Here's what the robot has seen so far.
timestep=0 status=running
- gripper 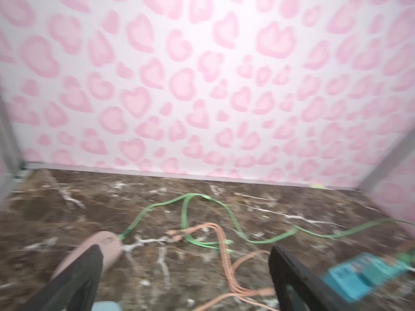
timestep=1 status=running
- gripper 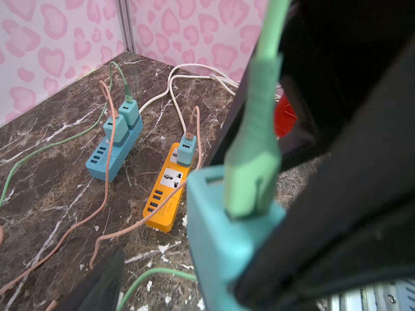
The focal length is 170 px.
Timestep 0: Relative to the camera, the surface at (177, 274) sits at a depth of 30.8 cm.
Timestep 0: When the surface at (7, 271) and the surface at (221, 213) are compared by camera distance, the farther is the surface at (221, 213).
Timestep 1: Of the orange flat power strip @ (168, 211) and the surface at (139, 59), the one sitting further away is the surface at (139, 59).
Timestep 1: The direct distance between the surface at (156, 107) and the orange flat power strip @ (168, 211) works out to 29.6 cm.
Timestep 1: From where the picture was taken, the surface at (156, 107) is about 46.7 cm away.
